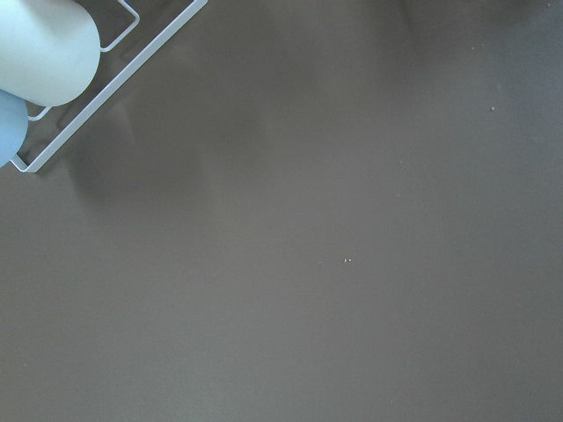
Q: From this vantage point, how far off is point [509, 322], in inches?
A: roughly 13.7in
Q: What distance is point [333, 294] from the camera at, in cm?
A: roughly 36.1cm
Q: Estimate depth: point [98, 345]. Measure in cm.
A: roughly 38.4cm
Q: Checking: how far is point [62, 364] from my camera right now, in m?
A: roughly 0.388m
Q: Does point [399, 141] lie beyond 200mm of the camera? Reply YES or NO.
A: YES
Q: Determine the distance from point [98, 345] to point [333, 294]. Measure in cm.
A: roughly 22.5cm
